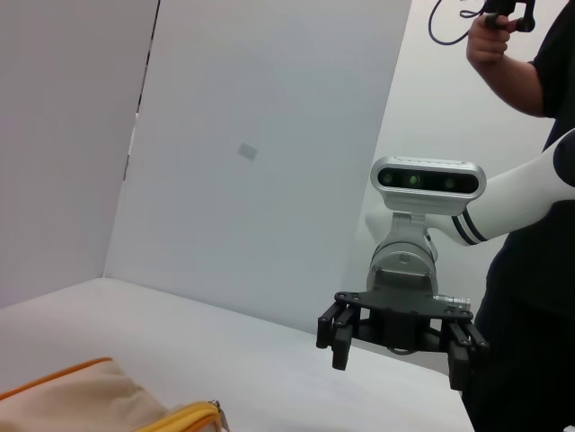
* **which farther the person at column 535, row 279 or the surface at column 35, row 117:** The person at column 535, row 279.
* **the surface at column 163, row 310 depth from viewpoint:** 83.9cm.
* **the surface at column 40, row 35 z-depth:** 65.3cm.
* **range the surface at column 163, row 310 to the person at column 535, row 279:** 58.4cm.
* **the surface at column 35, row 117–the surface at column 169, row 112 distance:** 28.1cm.
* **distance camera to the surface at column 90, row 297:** 82.5cm.
